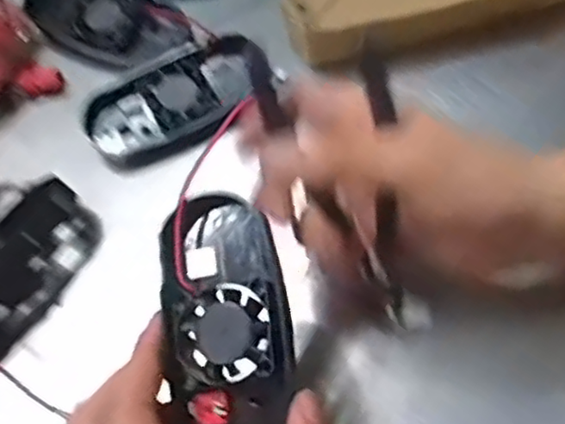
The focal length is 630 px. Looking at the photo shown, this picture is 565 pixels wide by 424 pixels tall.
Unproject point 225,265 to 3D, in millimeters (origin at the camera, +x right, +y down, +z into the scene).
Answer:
(-22, 23, 281)

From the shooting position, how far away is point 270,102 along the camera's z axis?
0.290 meters

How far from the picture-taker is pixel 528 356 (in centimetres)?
37.3

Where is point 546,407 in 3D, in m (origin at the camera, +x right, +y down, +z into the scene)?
(0.161, 0.120, 0.364)

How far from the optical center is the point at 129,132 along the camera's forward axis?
16.28 inches

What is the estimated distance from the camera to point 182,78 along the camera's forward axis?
411 mm

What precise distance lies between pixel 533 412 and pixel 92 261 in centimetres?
28.3

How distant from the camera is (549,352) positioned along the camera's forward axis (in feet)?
1.210

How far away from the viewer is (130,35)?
442 millimetres

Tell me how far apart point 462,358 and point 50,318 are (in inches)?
9.69

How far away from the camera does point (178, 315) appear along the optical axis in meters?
0.273

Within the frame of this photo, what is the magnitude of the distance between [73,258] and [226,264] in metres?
0.164

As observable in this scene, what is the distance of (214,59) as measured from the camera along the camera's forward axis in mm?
429

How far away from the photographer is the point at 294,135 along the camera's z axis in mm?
289

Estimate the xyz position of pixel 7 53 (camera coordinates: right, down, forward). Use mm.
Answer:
(-166, -99, 432)
